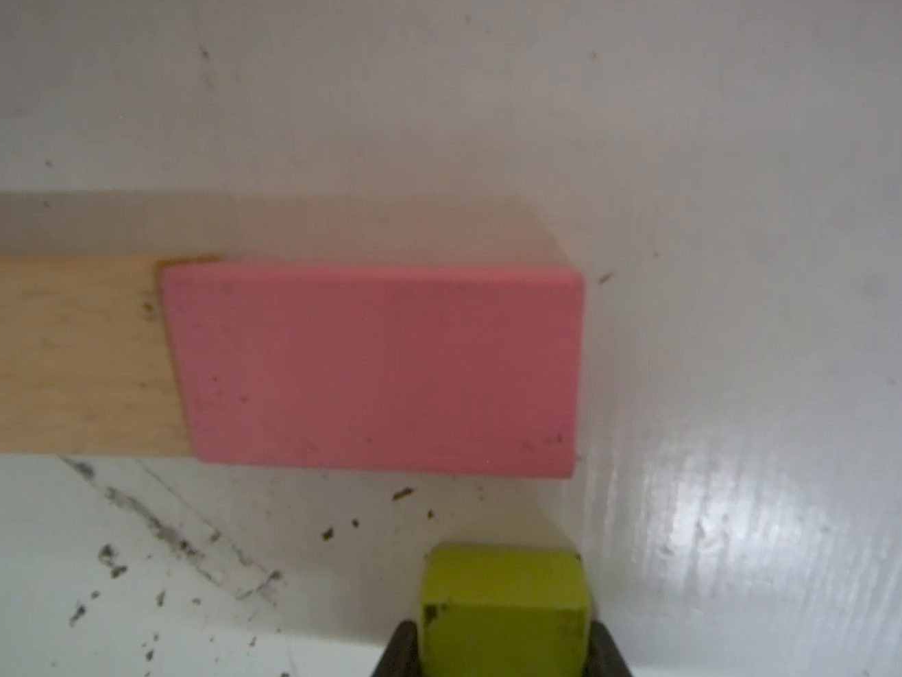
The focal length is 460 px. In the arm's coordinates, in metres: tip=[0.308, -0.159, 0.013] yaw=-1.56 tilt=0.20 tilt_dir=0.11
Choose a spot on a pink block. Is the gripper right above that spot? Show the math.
Pink block: pixel (373, 375)
Where the gripper would land: (503, 645)
Error right in the image ≈ -0.018 m
Error up in the image ≈ 0.058 m
Image right, in the arm's axes = (cos(yaw), sin(yaw)) = (cos(-1.56), sin(-1.56)) = (0.011, -1.000)
Image up, in the arm's axes = (-sin(yaw), cos(yaw)) = (1.000, 0.011)
Move = error right × image right + error up × image up = -0.018 × (0.011, -1.000) + 0.058 × (1.000, 0.011) = (0.058, 0.019) m
Target = tip + move = (0.308, -0.159) + (0.058, 0.019) = (0.366, -0.140) m
Distance to move = √(0.058² + 0.019²) = 0.061 m
Lined up (within 0.02 m)? 0.061 ≥ 0.02, so no
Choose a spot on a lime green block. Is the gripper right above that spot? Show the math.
Lime green block: pixel (502, 646)
Where the gripper would land: (503, 645)
Error right in the image ≈ 0.000 m
Error up in the image ≈ 0.014 m
Image right, in the arm's axes = (cos(yaw), sin(yaw)) = (cos(-1.56), sin(-1.56)) = (0.011, -1.000)
Image up, in the arm's axes = (-sin(yaw), cos(yaw)) = (1.000, 0.011)
Move = error right × image right + error up × image up = 0.000 × (0.011, -1.000) + 0.014 × (1.000, 0.011) = (0.014, 0.000) m
Target = tip + move = (0.308, -0.159) + (0.014, 0.000) = (0.322, -0.159) m
Distance to move = √(0.014² + 0.000²) = 0.014 m
Lined up (within 0.02 m)? 0.014 < 0.02, so yes
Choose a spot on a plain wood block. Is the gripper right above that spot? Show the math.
Plain wood block: pixel (9, 354)
Where the gripper would land: (503, 645)
Error right in the image ≈ -0.075 m
Error up in the image ≈ 0.061 m
Image right, in the arm's axes = (cos(yaw), sin(yaw)) = (cos(-1.56), sin(-1.56)) = (0.011, -1.000)
Image up, in the arm's axes = (-sin(yaw), cos(yaw)) = (1.000, 0.011)
Move = error right × image right + error up × image up = -0.075 × (0.011, -1.000) + 0.061 × (1.000, 0.011) = (0.060, 0.076) m
Target = tip + move = (0.308, -0.159) + (0.060, 0.076) = (0.368, -0.083) m
Distance to move = √(0.060² + 0.076²) = 0.097 m
Lined up (within 0.02 m)? 0.097 ≥ 0.02, so no
